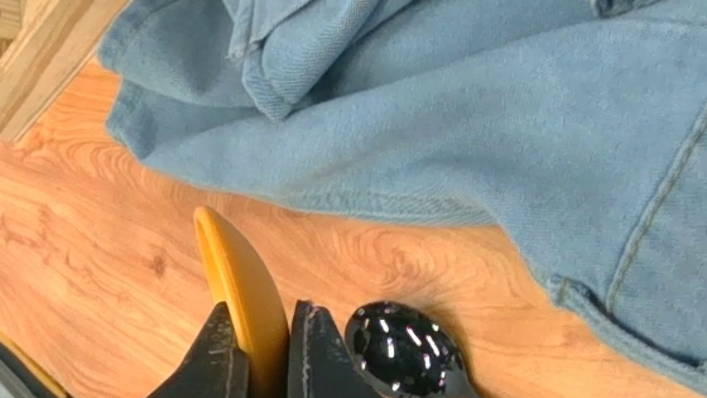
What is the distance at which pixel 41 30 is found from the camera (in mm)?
566

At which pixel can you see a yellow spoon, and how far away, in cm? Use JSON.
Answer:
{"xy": [236, 272], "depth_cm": 12.8}

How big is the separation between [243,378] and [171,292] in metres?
0.392

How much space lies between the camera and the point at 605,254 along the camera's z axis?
0.234 metres

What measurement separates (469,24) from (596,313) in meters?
0.133

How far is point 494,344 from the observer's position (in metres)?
0.316

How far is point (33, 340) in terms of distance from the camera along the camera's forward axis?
0.617 m

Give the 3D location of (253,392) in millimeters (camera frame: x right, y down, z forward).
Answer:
(-14, 27, 111)

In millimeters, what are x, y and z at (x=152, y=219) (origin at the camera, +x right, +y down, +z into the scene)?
(-129, 13, 511)

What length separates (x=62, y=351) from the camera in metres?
0.580

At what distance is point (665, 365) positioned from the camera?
0.746ft

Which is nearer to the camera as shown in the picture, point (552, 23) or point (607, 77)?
point (607, 77)

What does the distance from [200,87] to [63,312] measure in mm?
262

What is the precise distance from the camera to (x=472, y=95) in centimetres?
29.1

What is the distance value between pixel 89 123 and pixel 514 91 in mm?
406

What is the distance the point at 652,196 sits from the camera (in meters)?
0.227

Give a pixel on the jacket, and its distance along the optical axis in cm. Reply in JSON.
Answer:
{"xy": [682, 62], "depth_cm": 23.6}

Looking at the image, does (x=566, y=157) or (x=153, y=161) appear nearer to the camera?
(x=566, y=157)

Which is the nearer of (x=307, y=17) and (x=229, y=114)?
(x=307, y=17)
